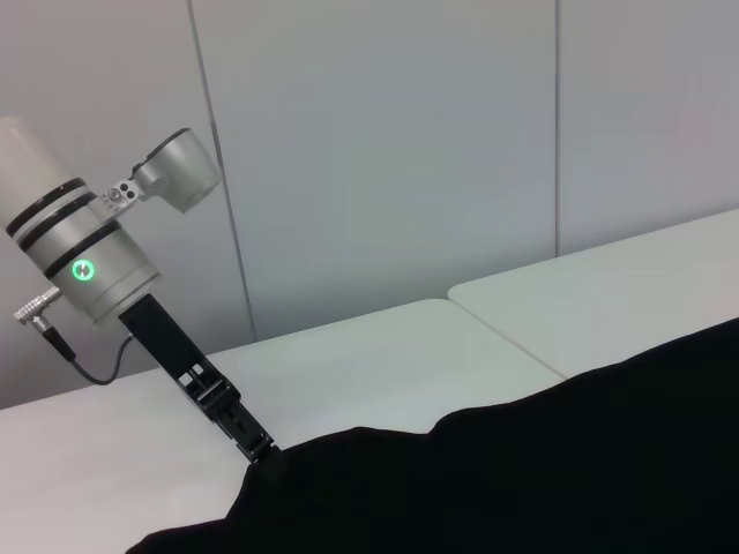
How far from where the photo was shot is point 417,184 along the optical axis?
0.800 metres

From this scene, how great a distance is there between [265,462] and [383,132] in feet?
1.366

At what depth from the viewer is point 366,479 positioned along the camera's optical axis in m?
0.495

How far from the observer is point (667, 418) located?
53.0 centimetres

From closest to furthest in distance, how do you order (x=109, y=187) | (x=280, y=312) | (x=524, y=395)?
(x=524, y=395) < (x=109, y=187) < (x=280, y=312)

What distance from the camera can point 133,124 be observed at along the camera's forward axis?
0.691 m

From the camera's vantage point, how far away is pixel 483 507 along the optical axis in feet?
1.506

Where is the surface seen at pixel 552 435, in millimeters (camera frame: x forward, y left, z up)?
(523, -131, -117)

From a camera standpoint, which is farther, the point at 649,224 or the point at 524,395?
the point at 649,224

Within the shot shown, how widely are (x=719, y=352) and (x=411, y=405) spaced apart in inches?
10.70

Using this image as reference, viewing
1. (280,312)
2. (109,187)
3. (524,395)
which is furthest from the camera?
(280,312)

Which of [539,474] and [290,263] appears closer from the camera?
[539,474]

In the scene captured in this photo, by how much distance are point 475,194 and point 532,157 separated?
0.081 meters

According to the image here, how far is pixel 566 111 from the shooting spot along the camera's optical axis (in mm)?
820

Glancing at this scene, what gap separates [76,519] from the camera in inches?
19.59

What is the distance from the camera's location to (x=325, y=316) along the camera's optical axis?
830mm

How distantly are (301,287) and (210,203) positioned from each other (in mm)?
143

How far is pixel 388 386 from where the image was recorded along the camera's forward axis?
627 millimetres

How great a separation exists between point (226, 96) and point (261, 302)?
233 millimetres

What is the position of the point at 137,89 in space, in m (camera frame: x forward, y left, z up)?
(0.680, 0.230, 0.183)

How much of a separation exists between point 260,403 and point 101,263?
0.259 meters

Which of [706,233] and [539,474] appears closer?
[539,474]

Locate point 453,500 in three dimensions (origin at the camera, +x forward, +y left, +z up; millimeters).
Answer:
(468, -51, -148)
